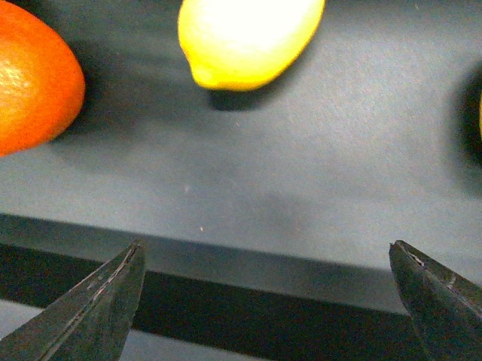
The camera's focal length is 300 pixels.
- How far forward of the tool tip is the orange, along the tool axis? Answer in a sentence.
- In the gripper's forward direction, the gap from the tips to the orange measures 9.0 centimeters.
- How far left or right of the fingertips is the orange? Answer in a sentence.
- Lining my fingers up with the orange takes a sideways move of 11.9 centimeters left.
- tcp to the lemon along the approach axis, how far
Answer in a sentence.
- Along where the gripper points, the separation between its tips and the lemon is 8.3 centimeters.
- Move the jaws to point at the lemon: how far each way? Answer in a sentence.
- For the TCP to aim directly at the lemon, the required in-plane correction is 0.4 centimeters left and 5.9 centimeters up.
